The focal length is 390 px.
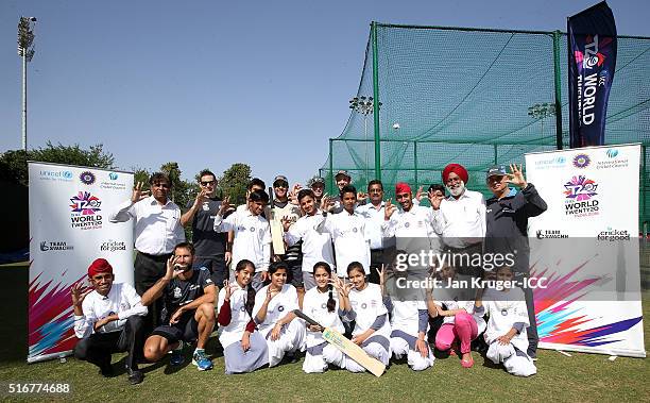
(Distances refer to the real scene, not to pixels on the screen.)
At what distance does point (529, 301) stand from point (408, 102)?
3.34 metres

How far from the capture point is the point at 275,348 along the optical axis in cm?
397

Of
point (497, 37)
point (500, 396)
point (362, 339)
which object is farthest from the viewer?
point (497, 37)

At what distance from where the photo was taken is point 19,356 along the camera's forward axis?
429 centimetres

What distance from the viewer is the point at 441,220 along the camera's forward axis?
4.44 meters

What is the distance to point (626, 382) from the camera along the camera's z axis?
11.2 feet

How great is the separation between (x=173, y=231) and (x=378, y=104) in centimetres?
331

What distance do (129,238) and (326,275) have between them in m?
2.61

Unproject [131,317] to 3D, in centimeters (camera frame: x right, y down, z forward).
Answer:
(-189, 113, 379)

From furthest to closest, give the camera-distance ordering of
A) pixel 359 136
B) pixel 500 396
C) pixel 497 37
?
pixel 359 136 > pixel 497 37 > pixel 500 396

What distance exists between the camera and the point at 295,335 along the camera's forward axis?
4.17 metres

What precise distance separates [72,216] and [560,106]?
6486 millimetres

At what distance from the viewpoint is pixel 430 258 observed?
4457 mm

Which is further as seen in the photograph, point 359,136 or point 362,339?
point 359,136

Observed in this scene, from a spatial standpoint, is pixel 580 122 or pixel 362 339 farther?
pixel 580 122

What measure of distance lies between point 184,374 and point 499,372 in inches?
119

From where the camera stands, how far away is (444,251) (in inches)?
175

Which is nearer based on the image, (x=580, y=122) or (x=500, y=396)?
(x=500, y=396)

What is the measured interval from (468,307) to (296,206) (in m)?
2.42

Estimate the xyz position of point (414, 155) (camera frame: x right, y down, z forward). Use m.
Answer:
(1.80, -0.92, 7.81)

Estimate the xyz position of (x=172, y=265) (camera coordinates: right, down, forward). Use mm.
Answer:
(-1527, 639, 3893)

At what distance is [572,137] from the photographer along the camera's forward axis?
16.6 ft

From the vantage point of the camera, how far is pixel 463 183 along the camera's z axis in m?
4.41
